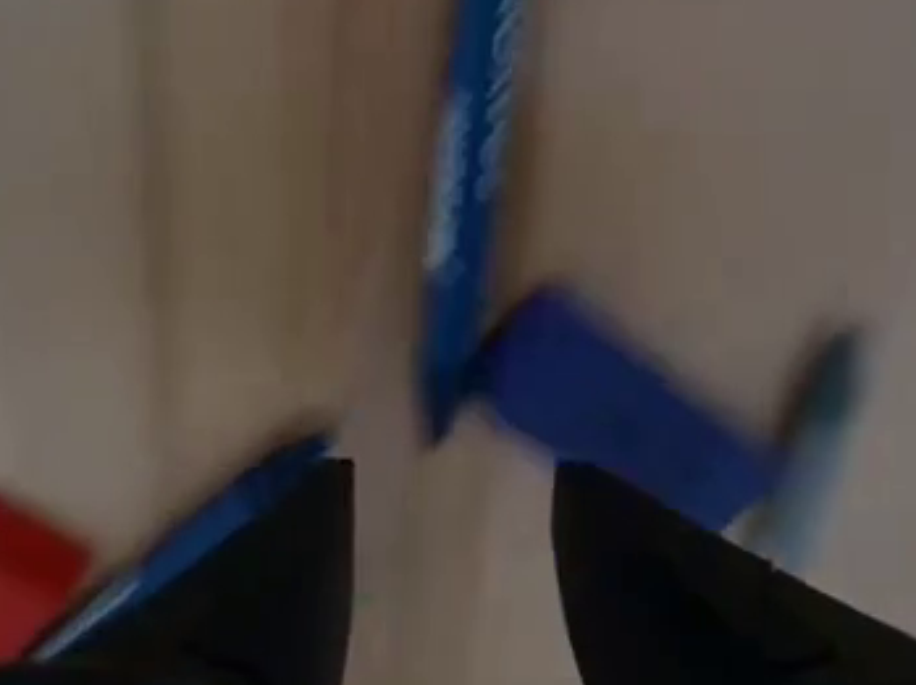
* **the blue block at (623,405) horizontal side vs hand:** right
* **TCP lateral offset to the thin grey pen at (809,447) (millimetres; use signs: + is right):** +58
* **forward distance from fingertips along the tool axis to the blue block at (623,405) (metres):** 0.020
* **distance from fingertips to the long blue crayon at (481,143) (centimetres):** 4.7
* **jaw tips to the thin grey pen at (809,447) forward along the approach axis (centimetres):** 2.8
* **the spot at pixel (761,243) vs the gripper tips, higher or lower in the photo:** higher
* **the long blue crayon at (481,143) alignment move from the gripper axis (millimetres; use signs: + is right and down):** +1, -44
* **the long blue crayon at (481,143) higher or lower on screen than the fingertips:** higher
